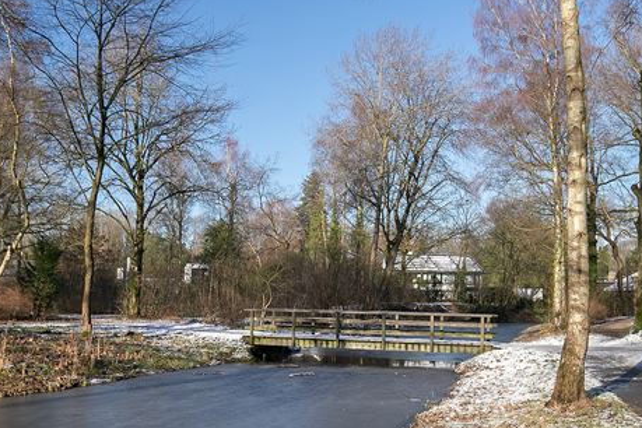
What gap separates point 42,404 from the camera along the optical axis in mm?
12828

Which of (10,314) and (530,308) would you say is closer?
(10,314)

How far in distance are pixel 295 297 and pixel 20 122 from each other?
1339 centimetres

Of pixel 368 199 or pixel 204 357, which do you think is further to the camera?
pixel 368 199

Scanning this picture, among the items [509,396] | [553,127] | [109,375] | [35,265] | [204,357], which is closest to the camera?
[509,396]

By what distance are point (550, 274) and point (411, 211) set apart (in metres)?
7.96

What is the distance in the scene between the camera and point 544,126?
27492mm

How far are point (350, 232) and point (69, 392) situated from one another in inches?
1186

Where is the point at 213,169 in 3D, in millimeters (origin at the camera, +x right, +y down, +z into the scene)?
(-4947, -2019, 32763)

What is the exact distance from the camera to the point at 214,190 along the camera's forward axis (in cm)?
3250

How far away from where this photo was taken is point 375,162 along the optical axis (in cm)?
3709

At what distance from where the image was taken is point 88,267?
2085 cm

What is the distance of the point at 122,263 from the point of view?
148ft

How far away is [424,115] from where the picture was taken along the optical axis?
36095 mm

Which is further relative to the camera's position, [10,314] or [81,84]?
[10,314]

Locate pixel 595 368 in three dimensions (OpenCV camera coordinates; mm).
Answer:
(5502, 3110, 14849)

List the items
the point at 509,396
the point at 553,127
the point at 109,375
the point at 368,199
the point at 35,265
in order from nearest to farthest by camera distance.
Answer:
the point at 509,396 < the point at 109,375 < the point at 553,127 < the point at 35,265 < the point at 368,199

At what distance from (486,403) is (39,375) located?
905 cm

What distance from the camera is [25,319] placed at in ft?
94.9

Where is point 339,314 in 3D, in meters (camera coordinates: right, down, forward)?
(0.57, 3.24, 23.43)

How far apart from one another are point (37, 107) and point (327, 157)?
1665cm

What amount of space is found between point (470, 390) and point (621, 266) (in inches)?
1089

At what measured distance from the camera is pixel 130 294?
32337 millimetres
